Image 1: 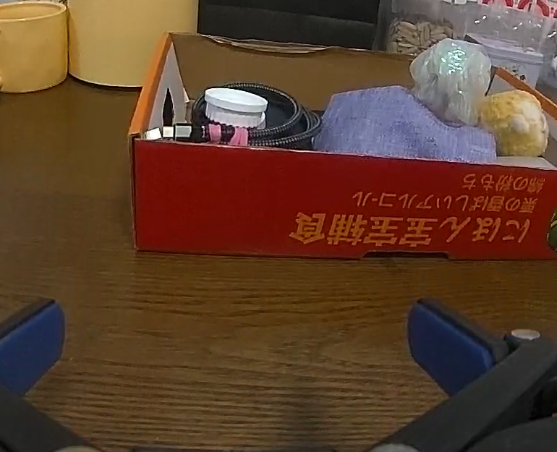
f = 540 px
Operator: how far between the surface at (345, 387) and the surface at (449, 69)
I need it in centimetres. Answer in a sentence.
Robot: Measured point to point, the surface at (345, 387) and the surface at (449, 69) are 23.6 centimetres apart.
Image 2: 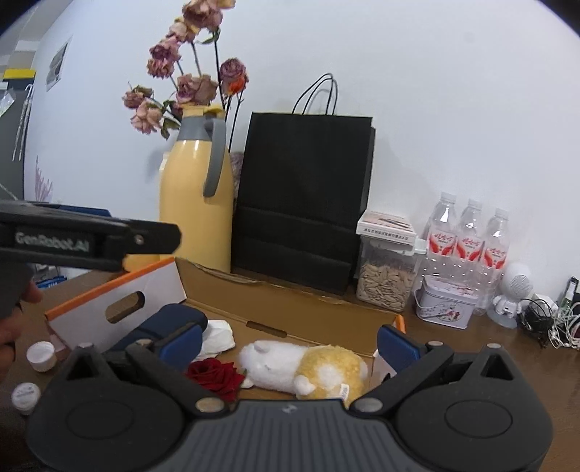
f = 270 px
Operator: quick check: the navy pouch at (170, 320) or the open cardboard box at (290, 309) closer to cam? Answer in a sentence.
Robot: Between the navy pouch at (170, 320) and the open cardboard box at (290, 309), the one that comes first in depth is the navy pouch.
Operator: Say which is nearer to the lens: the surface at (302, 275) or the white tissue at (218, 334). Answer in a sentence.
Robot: Between the surface at (302, 275) and the white tissue at (218, 334), the lens is nearest to the white tissue at (218, 334).
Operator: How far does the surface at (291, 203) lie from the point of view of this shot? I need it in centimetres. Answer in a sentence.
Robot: In camera coordinates, the surface at (291, 203) has a depth of 50.2 centimetres.
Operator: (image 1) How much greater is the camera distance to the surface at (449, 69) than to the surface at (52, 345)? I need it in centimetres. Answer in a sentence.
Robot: From the viewpoint, the surface at (449, 69) is farther than the surface at (52, 345) by approximately 22.8 centimetres.
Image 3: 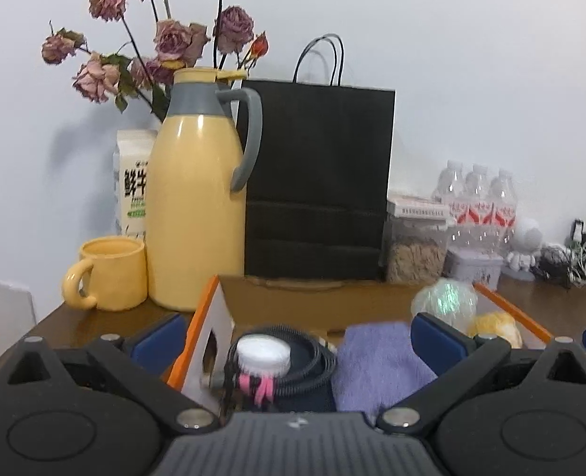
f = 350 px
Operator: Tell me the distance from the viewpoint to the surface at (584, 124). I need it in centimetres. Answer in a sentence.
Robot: The z-distance from the camera to the surface at (584, 124) is 62.6 centimetres.
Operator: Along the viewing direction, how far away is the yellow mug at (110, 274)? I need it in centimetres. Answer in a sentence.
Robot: The yellow mug at (110, 274) appears at a camera distance of 40.7 centimetres.
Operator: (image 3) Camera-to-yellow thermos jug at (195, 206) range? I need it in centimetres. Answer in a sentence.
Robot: Measured from the camera, the yellow thermos jug at (195, 206) is 41.8 centimetres away.
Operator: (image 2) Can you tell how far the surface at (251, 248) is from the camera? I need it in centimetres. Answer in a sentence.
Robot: Seen from the camera, the surface at (251, 248) lies at a depth of 55.2 centimetres.
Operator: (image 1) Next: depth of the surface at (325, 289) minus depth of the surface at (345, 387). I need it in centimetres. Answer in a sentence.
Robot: Depth-wise, the surface at (325, 289) exceeds the surface at (345, 387) by 5.6 centimetres.
